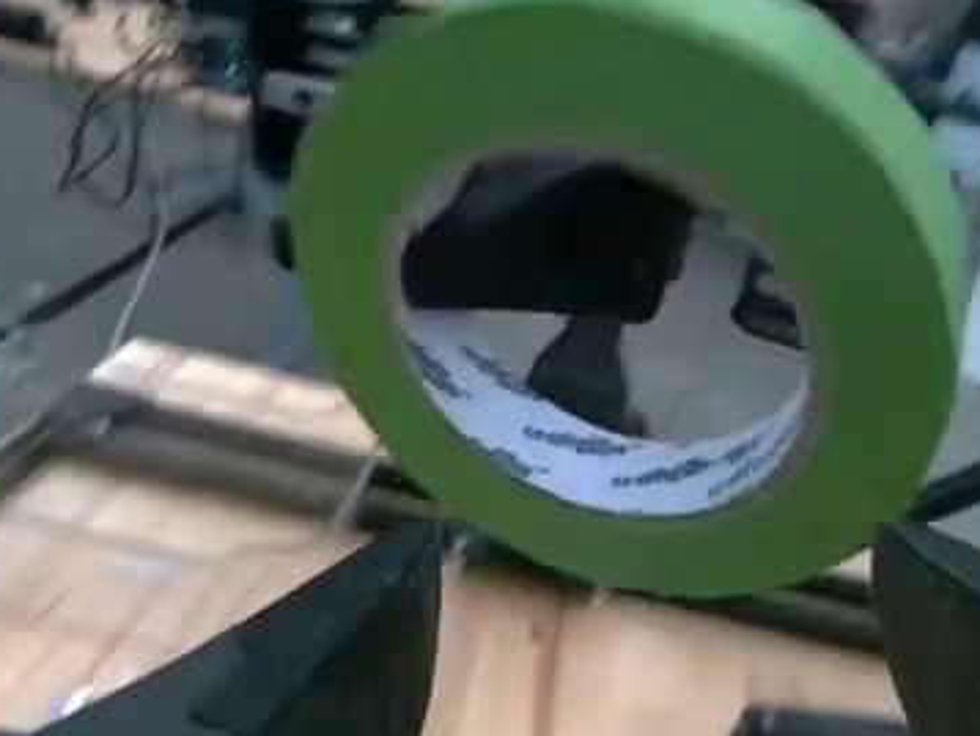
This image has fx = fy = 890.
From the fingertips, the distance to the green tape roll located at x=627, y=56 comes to 70 millimetres.
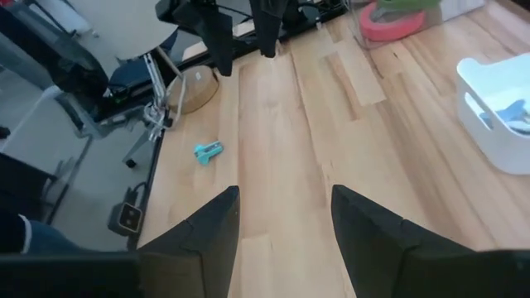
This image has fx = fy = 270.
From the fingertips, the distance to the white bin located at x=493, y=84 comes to 402 millimetres.
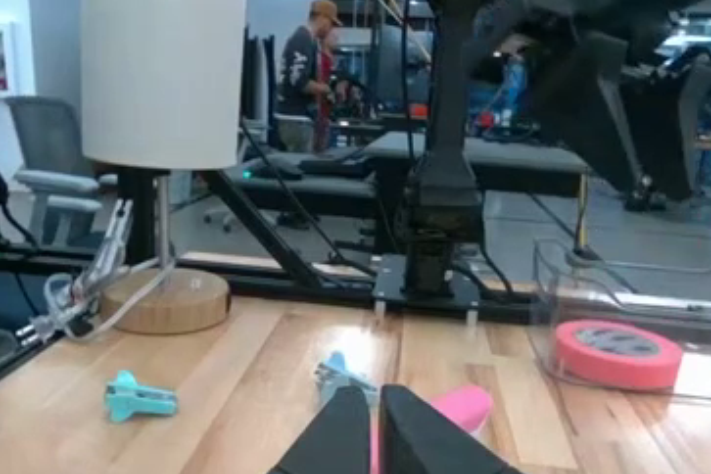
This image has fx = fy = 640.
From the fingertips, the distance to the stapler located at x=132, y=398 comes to 411 millimetres.
